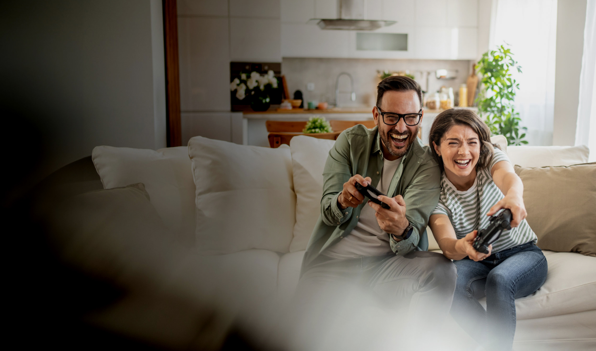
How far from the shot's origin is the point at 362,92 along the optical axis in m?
4.89

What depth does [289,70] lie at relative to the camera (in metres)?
4.74

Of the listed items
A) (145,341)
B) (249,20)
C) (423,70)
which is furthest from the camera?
(423,70)

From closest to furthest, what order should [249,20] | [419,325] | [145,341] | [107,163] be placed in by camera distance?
1. [145,341]
2. [419,325]
3. [107,163]
4. [249,20]

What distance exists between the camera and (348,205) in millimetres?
1136

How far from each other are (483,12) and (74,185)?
498cm

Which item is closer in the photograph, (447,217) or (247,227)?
(447,217)

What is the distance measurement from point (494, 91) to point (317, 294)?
11.0 feet

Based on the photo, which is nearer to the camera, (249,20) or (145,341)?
(145,341)

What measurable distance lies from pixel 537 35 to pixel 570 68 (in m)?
0.66

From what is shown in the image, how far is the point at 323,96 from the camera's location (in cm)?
485

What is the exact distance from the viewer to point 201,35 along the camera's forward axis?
13.3ft

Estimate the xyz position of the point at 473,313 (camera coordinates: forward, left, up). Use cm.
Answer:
(118, -53, -42)

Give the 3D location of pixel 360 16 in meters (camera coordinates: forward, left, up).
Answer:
(3.91, -0.62, 1.57)

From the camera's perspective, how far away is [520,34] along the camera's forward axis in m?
3.57

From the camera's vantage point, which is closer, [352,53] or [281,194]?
[281,194]

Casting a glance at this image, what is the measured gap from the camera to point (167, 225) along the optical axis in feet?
4.48

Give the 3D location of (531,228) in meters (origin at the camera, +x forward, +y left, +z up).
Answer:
(1.38, -0.82, -0.19)

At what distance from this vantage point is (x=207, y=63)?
4074 millimetres

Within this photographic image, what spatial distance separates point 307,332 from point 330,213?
19.2 inches

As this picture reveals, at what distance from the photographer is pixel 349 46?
447 cm

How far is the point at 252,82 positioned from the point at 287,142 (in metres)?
1.44

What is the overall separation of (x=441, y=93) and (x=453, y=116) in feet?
12.8
